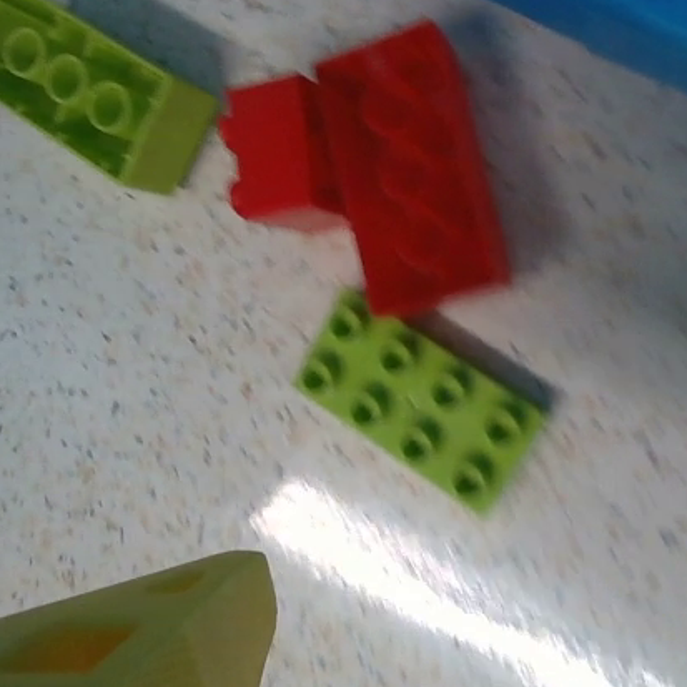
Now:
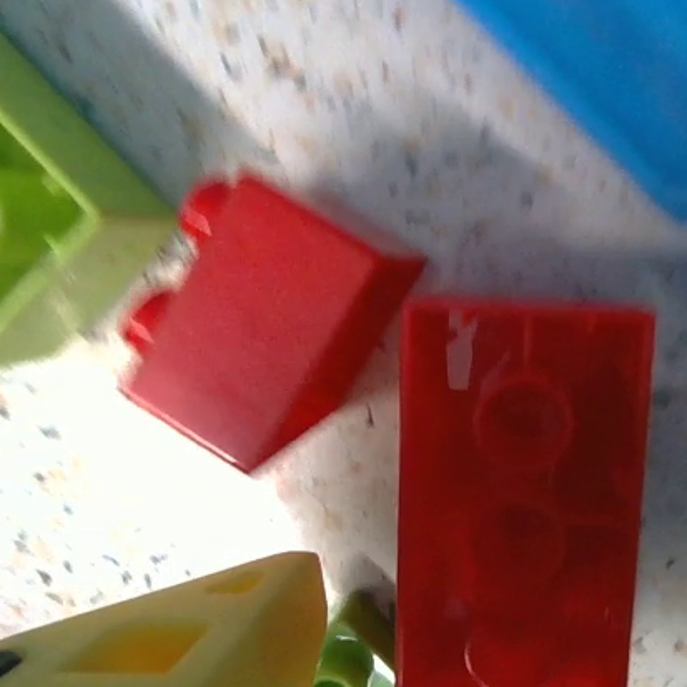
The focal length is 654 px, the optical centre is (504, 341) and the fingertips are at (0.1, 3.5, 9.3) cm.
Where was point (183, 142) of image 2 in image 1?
[213, 63]
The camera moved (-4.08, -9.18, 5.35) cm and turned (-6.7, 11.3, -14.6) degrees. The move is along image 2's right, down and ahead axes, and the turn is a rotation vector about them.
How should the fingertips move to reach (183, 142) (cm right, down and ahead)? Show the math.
Same point in image 1: (213, 63)
Lens distortion: small
With the camera's turn undone = (213, 63) rotated by (6.7, -11.3, 14.6) degrees = (124, -166)
Shift in y = -166 - 142 = -308 px
Pixels from centre = -166 - 341 = -507 px
Depth = (focal length * move down - pixels from centre * move ahead) / shift = (654 * (-9.18) - (-507) * 5.35) / (-308) = (-6003.72 - (-2712.45)) / (-308) = -3291.27 / (-308) = 10.7 cm
Right of the camera = (x - centre x) * depth / focal length = (183 - 504) * 10.7 / 654 = -5.3 cm
Down from the camera = (y - centre y) * depth / focal length = (142 - 341) * 10.7 / 654 = -3.3 cm
From the fingertips = (right, down, depth) - fingertips = (-5.3, -3.3, 10.7) - (0.1, 3.5, 9.3) = (-5.4, -6.8, 1.4) cm
Between the fingers? no
